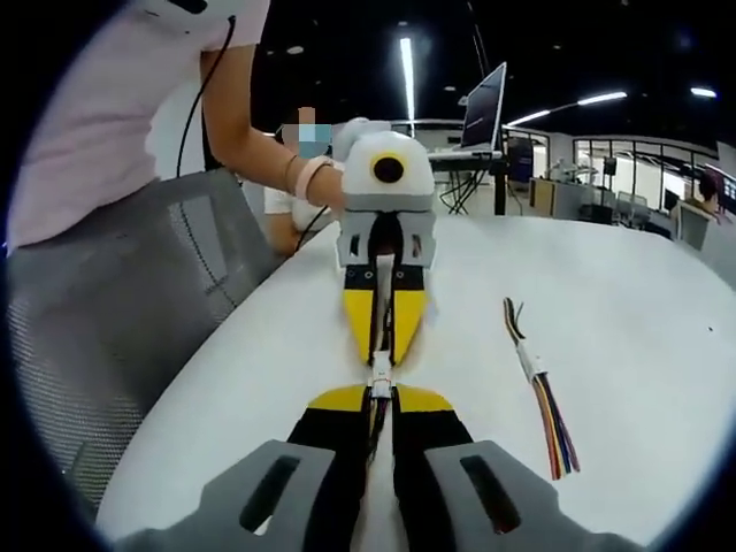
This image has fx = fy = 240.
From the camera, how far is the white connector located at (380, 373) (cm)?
Close to 12.9 centimeters.
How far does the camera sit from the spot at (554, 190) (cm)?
It's about 327.4 centimeters away.
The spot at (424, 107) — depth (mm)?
About 4206 millimeters.
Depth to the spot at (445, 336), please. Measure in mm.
Estimated at 171 millimeters.
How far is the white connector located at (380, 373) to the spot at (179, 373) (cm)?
Around 16.4 centimeters, point to point.
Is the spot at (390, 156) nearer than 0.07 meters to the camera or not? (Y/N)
N
